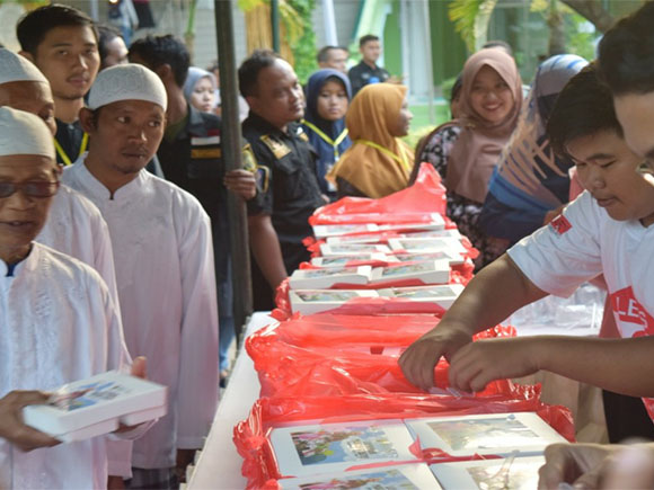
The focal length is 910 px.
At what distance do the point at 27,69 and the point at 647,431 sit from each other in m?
2.10

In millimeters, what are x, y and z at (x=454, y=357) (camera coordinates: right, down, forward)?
(236, 208, 1676)

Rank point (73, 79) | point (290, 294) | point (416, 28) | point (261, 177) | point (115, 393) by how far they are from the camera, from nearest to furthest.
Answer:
point (115, 393)
point (290, 294)
point (73, 79)
point (261, 177)
point (416, 28)

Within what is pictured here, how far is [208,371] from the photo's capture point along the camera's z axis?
3.30m

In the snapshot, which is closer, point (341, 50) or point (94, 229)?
point (94, 229)

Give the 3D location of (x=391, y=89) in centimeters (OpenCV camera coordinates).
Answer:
(36, -87, 507)

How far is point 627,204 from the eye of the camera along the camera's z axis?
5.46 ft

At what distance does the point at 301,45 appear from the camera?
608 inches

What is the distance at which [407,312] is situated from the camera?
237 centimetres

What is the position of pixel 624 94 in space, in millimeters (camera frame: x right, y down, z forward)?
(356, -181, 1087)

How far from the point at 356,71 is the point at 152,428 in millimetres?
7035

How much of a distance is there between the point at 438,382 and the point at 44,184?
0.93m

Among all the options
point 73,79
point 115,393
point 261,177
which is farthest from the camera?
point 261,177

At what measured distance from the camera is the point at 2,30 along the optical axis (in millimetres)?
11307

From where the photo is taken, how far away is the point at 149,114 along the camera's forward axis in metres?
3.03

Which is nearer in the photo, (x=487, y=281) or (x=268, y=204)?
(x=487, y=281)

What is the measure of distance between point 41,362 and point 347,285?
970 mm

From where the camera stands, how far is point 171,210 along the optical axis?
3.21m

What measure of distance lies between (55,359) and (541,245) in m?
1.12

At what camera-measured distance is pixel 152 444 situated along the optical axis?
3.27 metres

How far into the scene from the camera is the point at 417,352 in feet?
5.89

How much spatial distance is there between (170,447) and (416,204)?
57.7 inches

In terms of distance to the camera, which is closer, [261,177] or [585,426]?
[585,426]
